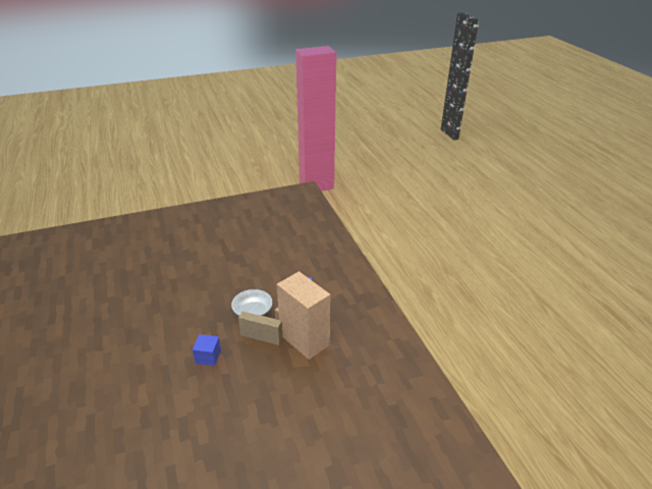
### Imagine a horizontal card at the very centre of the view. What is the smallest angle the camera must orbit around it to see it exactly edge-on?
37 degrees

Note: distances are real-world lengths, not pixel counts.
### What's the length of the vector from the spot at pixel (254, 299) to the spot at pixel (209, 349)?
19.8 cm

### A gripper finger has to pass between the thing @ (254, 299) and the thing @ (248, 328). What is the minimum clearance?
0.8 cm

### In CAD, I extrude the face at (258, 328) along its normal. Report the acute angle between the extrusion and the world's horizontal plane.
1 degree

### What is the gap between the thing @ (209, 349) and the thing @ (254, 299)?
8.1 cm

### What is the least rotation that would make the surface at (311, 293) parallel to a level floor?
0 degrees

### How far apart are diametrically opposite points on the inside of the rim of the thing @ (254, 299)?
8.3 cm

